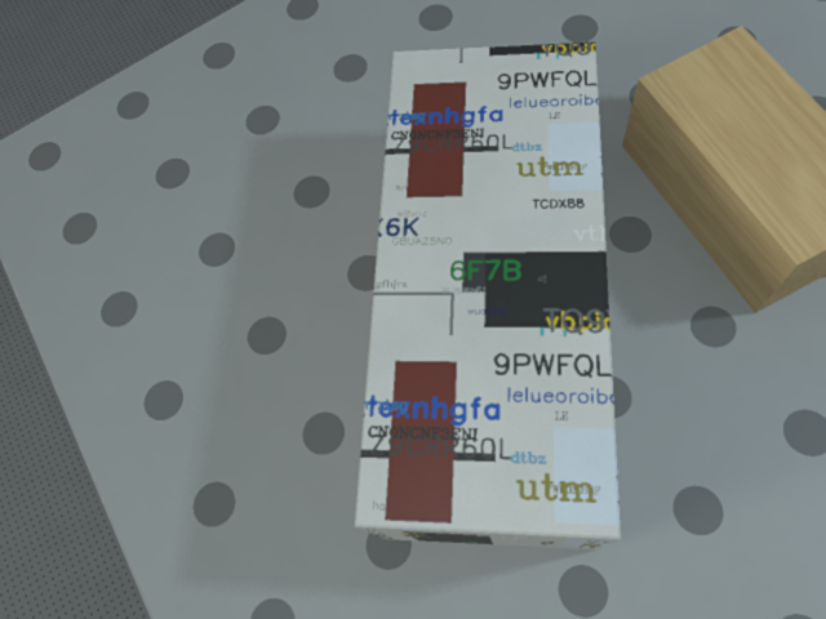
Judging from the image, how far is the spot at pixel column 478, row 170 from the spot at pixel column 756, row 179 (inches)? about 4.4 inches
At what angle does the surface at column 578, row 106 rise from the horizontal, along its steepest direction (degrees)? about 0 deg
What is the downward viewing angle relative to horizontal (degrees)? about 67 deg
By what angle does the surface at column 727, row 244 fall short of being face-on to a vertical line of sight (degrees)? about 90 deg
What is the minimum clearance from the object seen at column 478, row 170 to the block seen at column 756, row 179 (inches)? about 0.8 inches
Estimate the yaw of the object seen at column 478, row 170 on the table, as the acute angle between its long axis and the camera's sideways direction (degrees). about 87 deg
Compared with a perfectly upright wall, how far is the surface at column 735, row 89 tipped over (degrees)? about 90 deg
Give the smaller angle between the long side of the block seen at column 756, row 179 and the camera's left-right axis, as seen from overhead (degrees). about 63 deg
